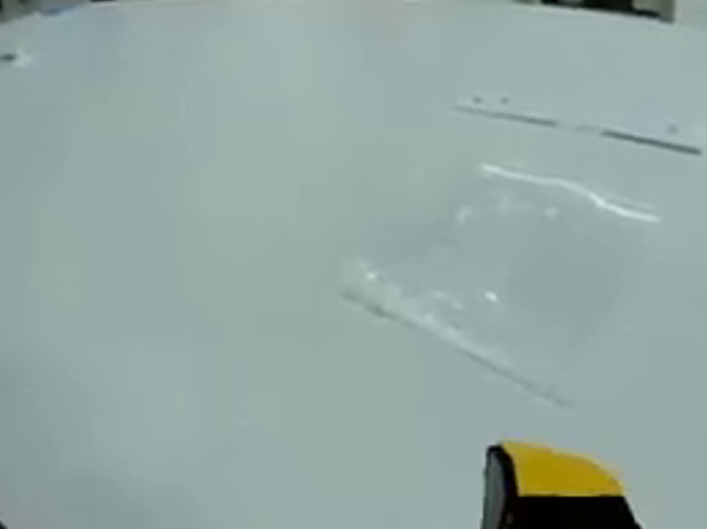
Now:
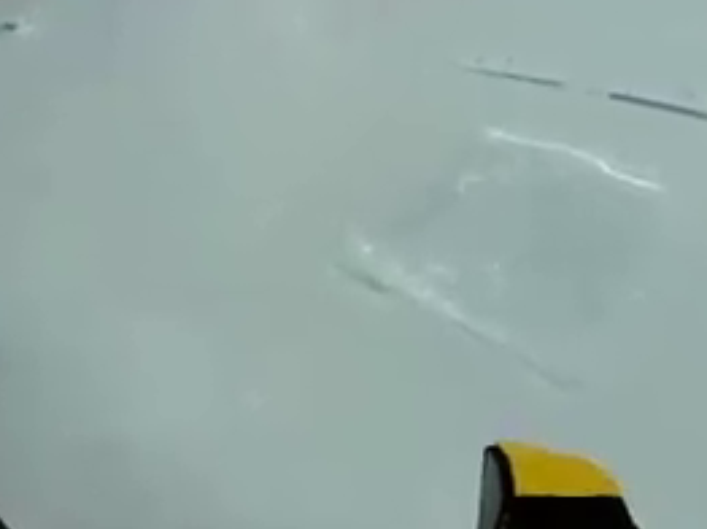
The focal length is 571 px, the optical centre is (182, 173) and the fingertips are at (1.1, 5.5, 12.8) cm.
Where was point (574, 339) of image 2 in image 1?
[571, 360]
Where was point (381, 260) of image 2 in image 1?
[382, 287]
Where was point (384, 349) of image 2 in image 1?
[385, 372]
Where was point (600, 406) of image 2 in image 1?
[597, 421]
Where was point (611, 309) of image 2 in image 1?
[605, 334]
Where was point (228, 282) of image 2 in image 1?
[230, 307]
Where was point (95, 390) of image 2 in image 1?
[100, 409]
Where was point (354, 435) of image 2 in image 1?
[357, 455]
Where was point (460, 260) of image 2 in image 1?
[458, 287]
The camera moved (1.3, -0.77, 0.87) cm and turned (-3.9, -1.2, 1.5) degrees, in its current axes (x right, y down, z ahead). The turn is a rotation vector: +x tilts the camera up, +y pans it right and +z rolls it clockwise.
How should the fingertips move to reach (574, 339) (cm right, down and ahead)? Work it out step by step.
Match in image 1: (571, 360)
Lens distortion: too large to triangulate
Depth by eye ≈ 24.3 cm
Right of the camera ≈ 20.9 cm
Down from the camera ≈ 8.8 cm
Offset = (right, down, depth) - fingertips = (20.9, 8.8, 24.3) - (1.1, 5.5, 12.8) = (19.8, 3.3, 11.5) cm
Between the fingers? no
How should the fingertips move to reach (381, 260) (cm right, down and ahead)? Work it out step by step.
Match in image 1: (382, 287)
Lens distortion: too large to triangulate
Depth by eye ≈ 33.9 cm
Right of the camera ≈ 12.4 cm
Down from the camera ≈ 5.4 cm
Offset = (right, down, depth) - fingertips = (12.4, 5.4, 33.9) - (1.1, 5.5, 12.8) = (11.3, -0.1, 21.1) cm
Between the fingers? no
